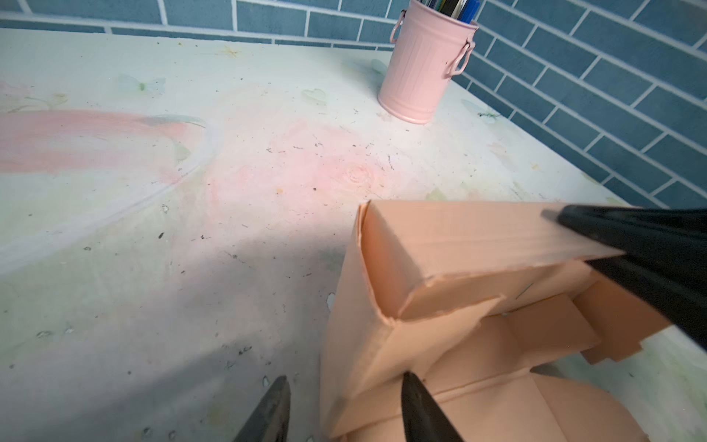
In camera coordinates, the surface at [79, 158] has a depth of 7.5 in.
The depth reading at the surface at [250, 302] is 6.3 in.
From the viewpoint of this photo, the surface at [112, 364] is 4.9 in away.
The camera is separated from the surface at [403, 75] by 13.7 in.
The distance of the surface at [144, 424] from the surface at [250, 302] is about 2.8 in.
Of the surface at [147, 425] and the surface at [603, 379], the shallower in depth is the surface at [147, 425].
